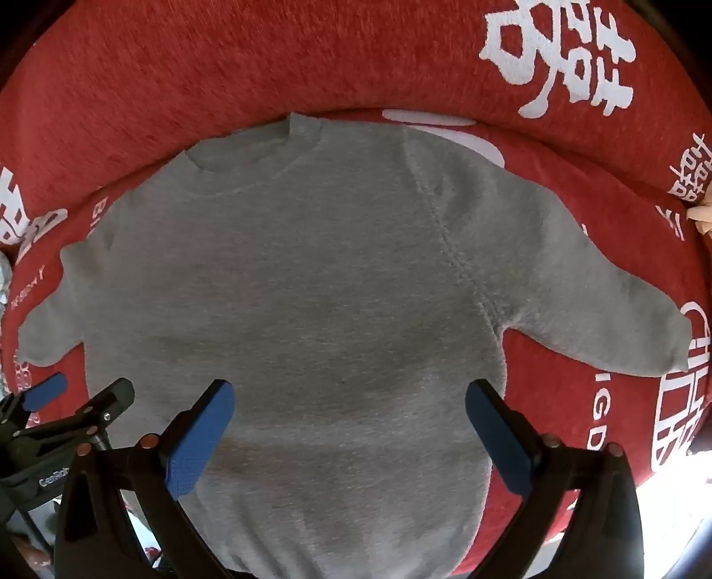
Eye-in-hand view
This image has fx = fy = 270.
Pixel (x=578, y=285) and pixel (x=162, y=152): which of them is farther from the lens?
pixel (x=162, y=152)
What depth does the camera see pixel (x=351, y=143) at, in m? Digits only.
0.205
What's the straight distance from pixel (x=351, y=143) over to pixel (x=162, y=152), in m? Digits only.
0.226
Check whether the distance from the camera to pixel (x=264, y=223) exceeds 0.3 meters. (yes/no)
No.
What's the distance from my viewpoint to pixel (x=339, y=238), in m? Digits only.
0.188
